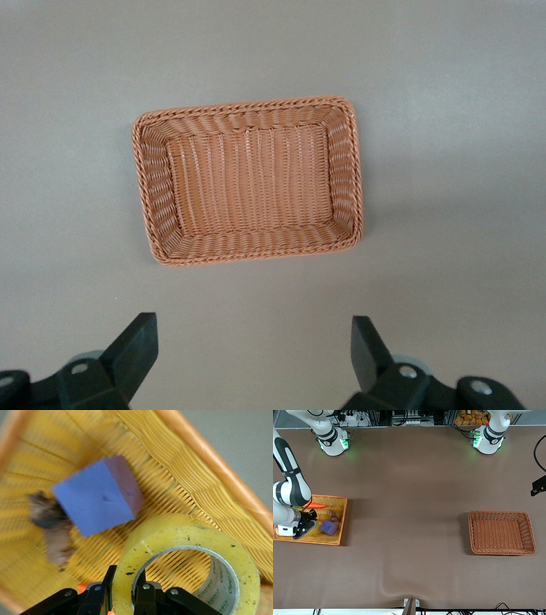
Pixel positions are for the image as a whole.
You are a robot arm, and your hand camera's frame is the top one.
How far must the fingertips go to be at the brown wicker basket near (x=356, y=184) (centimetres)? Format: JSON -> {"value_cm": 40.3}
